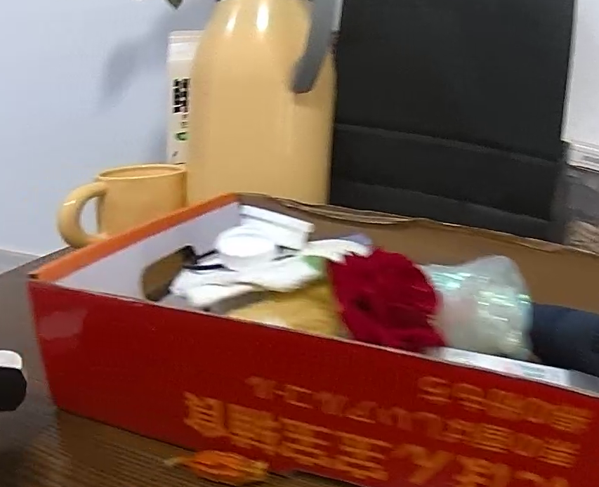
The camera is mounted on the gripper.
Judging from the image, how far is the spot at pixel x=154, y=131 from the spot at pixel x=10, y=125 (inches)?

15.8 inches

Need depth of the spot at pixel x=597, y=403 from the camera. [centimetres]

14.5 centimetres

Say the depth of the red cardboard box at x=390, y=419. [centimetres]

17.3 centimetres

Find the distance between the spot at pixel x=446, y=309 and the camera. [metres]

0.228 metres

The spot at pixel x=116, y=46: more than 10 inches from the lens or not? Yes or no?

yes

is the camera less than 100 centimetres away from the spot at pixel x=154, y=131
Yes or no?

yes

